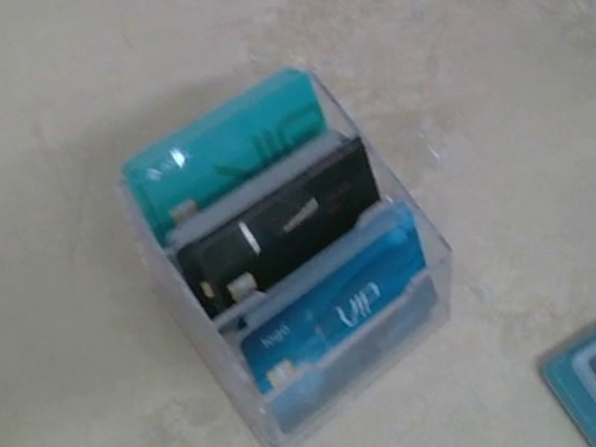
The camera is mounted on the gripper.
1. Quick check: is the card holder at pixel (346, 261) to the left of the end effector? Answer in JSON.
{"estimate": false}
2. Camera directions only: what left/right, up/down and forward/back move takes the card holder at pixel (346, 261) to the black VIP credit card at pixel (300, 217)? Use m. Count right and down and forward as positive. Answer in JSON.
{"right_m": -0.018, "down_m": -0.017, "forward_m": 0.006}
